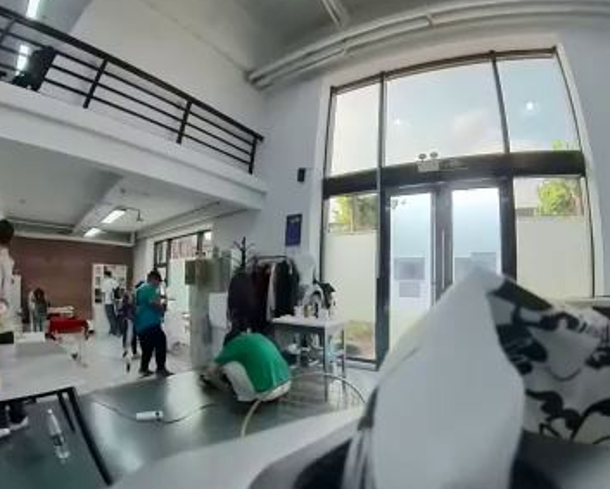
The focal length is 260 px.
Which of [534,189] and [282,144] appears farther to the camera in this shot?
[282,144]

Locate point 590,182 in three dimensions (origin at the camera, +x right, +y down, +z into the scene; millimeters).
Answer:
(2950, -834, 1711)

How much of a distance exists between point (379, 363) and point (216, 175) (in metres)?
3.329

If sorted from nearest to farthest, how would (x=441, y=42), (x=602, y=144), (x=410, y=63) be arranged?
(x=602, y=144)
(x=441, y=42)
(x=410, y=63)

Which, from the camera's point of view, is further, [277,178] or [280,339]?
[277,178]

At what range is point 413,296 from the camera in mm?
2940

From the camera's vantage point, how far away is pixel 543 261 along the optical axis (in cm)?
204.0

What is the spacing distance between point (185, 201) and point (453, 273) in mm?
4597

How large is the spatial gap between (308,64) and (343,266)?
3334mm

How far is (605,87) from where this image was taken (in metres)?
1.498

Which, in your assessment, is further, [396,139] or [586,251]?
[396,139]

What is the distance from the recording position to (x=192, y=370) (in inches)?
143.87

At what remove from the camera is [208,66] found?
3913 mm

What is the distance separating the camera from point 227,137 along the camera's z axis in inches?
165.09

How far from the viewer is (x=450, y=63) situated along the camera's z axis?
3079 mm

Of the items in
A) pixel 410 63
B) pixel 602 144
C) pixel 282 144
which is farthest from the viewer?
pixel 282 144

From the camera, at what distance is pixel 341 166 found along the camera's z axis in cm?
397.9

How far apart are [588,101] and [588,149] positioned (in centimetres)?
62.5

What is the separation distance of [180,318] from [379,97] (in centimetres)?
532.7

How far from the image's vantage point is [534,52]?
90.68 inches

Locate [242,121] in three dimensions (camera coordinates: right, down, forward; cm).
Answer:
(-112.2, -206.7, 449.8)

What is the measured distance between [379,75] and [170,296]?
18.639 ft

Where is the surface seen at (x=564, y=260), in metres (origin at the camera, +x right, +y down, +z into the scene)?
(2.735, 0.083, 1.893)
